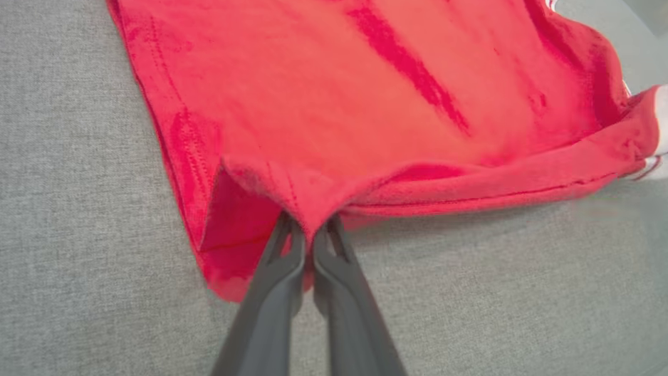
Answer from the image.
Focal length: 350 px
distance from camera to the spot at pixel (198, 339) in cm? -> I'd estimate 14.8 cm.
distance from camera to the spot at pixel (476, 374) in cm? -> I'd estimate 20.0 cm.
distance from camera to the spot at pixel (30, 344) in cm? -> I'd estimate 12.2 cm.
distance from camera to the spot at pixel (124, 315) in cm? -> I'd estimate 13.9 cm.
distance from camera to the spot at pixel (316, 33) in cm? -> I'd estimate 24.0 cm.
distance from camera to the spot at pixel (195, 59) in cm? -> I'd estimate 19.7 cm.
